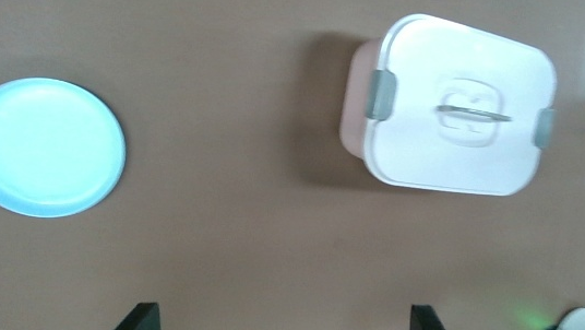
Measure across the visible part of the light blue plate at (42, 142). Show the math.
Physical size ≈ 18.6 cm
Opposite edges: (42, 78), (42, 216)
Size in pixels = 216 − 78 = 138 px
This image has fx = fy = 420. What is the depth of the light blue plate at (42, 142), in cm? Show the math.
Depth = focal length × physical size / size in pixels = 420 × 18.6 / 138 = 56.6 cm
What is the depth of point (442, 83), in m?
0.600
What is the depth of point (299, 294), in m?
0.756
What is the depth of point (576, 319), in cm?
103.1
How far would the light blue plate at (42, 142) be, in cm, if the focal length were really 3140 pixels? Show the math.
Depth = focal length × physical size / size in pixels = 3140 × 18.6 / 138 = 423.2 cm
